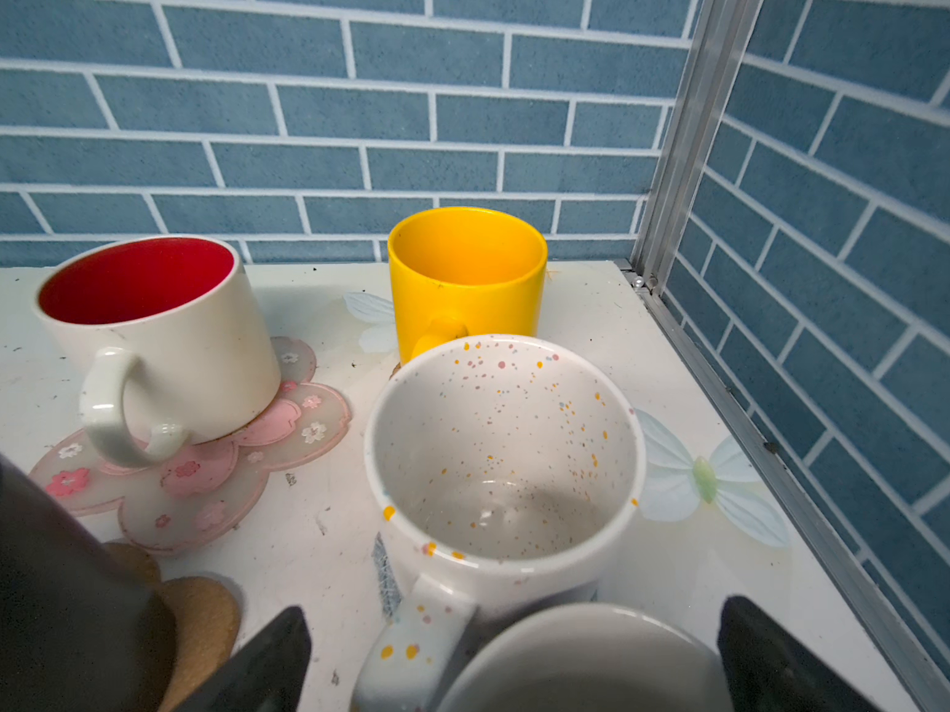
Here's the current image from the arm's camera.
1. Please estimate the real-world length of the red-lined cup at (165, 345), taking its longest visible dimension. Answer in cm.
11.1
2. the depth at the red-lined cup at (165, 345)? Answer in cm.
19.3
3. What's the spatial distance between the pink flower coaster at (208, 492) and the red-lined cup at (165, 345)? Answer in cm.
7.5
